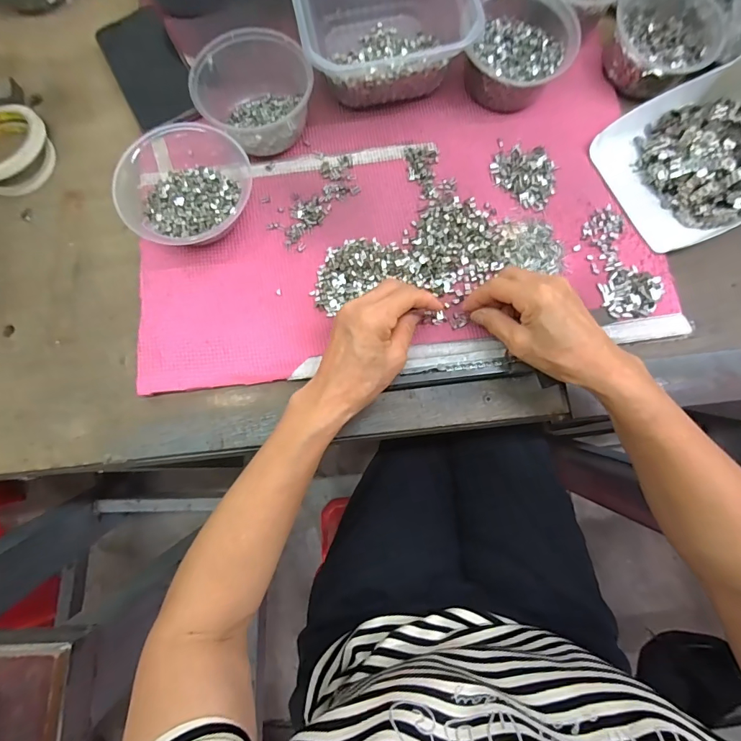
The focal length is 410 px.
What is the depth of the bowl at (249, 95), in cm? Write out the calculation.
Endpoints: (250, 27), (250, 156)
Actual size ≈ 13.1 cm
Size in the image = 156 - 27 = 129 px
Depth = focal length · actual size / size in the image = 410 · 13.1 / 129 = 41.6 cm
